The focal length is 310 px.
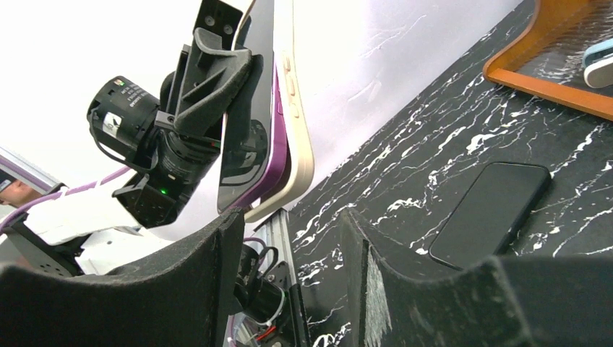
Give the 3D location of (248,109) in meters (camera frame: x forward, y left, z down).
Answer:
(0.166, 0.031, -0.036)

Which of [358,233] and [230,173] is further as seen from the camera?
[230,173]

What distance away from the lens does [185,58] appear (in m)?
0.260

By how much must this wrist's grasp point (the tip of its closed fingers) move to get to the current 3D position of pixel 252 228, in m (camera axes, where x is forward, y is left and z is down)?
(0.642, 0.129, 0.114)

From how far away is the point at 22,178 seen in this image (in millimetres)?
651

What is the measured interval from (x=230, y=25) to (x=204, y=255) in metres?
0.256

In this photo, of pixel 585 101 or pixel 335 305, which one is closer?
pixel 585 101

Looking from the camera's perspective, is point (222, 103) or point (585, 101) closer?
point (222, 103)

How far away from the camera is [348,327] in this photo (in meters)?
0.392

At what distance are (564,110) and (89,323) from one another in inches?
19.66

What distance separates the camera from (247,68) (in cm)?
17.5

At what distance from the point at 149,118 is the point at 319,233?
376 millimetres

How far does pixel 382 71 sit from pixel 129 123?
54.7 cm

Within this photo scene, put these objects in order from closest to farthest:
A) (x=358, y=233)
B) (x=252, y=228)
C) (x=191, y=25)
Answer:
(x=358, y=233)
(x=191, y=25)
(x=252, y=228)

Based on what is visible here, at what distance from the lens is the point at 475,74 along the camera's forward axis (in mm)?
577

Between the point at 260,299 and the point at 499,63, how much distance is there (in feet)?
1.722

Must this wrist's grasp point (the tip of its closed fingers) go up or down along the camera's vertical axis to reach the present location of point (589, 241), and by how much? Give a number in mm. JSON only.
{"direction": "down", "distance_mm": 40}

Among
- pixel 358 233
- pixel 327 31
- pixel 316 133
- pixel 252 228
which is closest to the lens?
pixel 358 233

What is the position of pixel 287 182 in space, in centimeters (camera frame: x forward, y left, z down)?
(13.9, 0.9, 0.3)

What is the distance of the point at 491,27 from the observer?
0.655 meters

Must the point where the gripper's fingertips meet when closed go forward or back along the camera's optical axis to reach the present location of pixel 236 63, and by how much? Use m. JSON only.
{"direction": "forward", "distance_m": 0.037}

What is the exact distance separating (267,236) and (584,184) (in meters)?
0.581

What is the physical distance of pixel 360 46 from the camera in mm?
659

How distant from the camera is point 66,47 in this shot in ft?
1.899

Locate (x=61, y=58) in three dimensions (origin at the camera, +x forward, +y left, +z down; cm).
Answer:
(58.4, 46.4, -22.4)

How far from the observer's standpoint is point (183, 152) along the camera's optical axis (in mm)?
287

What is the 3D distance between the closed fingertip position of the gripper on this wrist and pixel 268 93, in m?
0.057
